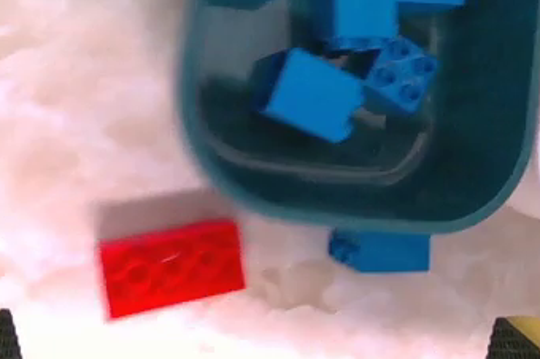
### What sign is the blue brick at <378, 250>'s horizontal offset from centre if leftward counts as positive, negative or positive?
negative

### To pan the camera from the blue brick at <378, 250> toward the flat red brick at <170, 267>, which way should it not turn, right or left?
right

